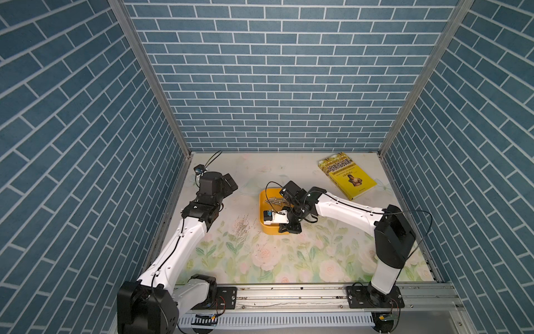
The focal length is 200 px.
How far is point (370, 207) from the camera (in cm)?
52.8
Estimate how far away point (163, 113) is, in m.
1.017
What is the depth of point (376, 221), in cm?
48.9
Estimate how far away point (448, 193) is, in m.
0.793
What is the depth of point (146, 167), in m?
0.884
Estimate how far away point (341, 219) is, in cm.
56.8
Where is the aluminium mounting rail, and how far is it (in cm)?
(294, 297), 76.6 cm
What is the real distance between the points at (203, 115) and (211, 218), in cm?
68.2
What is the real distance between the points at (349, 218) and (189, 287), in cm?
48.0
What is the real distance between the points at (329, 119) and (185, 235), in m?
0.894
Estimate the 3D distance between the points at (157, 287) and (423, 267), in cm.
94.9
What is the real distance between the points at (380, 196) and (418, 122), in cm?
39.3
